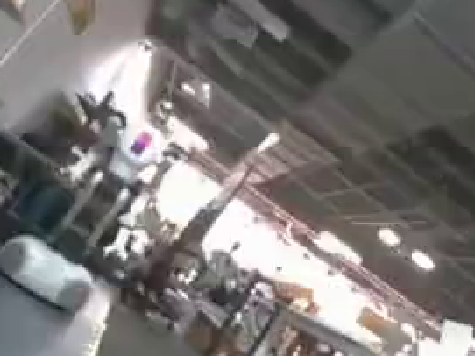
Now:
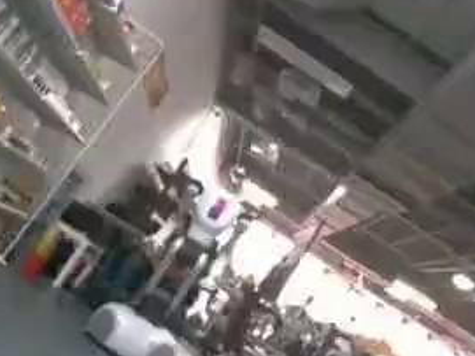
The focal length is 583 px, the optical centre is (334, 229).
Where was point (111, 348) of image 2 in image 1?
[21, 282]
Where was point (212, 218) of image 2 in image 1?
[135, 152]
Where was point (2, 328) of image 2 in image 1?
out of view
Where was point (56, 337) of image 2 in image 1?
out of view
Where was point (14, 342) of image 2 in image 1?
out of view
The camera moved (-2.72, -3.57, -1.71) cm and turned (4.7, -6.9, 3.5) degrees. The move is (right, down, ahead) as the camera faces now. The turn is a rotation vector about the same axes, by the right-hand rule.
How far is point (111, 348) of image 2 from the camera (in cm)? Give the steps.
Same point in image 1: (21, 282)
Lens distortion: small
With the camera's turn undone = (21, 282) rotated by (-4.7, 6.9, -3.5) degrees = (108, 343)
Shift in y = 343 − 348 = -5 px, too small to triangulate
Estimated depth ≈ 394.7 cm
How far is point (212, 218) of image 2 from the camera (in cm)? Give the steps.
Same point in image 1: (135, 152)
Lens distortion: small
With the camera's turn undone = (135, 152) rotated by (-4.7, 6.9, -3.5) degrees = (209, 212)
Shift in y = 212 − 218 = -6 px, too small to triangulate
Estimated depth ≈ 412.0 cm
